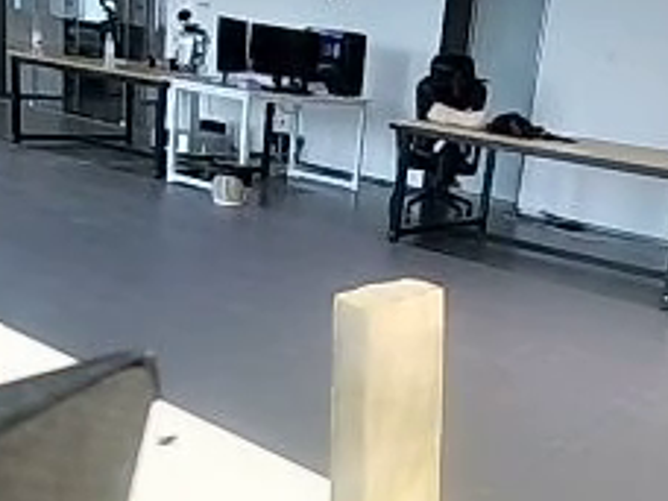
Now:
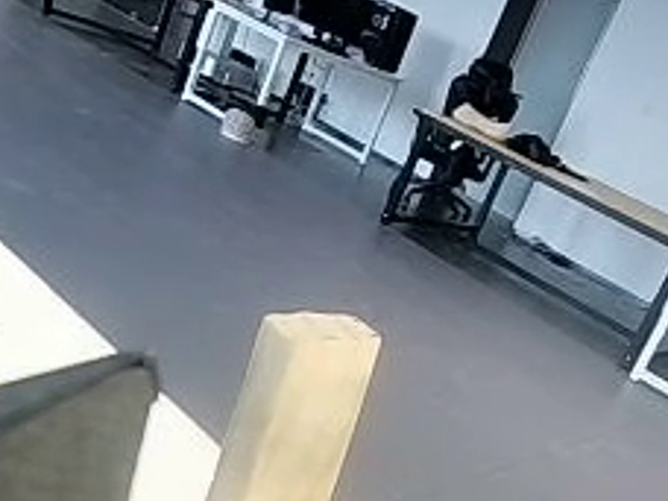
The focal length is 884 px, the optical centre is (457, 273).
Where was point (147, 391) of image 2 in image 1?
on the gripper
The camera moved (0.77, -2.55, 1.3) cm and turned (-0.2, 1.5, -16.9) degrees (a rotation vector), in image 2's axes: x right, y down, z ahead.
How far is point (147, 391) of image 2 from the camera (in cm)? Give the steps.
Match in image 1: it moves with the camera, so can't triangulate
Depth ≈ 9.9 cm
